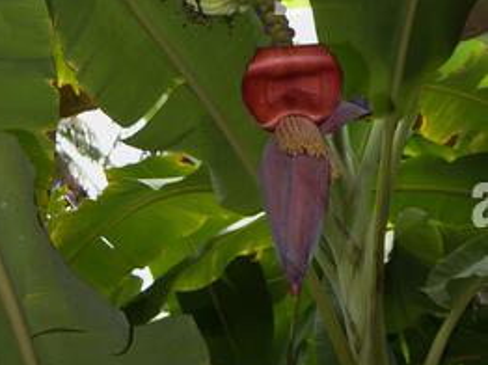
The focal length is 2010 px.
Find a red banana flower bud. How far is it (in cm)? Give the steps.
Position in the image: (295, 144)
Endpoints: (293, 47), (297, 293)
Size in pixels = √((297 - 293)² + (293 - 47)²) = 246 px
True size ≈ 35.0 cm
Depth = focal length · true size / size in pixels = 2010 · 35.0 / 246 = 286.0 cm
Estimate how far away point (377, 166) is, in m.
4.134
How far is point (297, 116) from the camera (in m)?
2.864
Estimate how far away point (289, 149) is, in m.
2.863
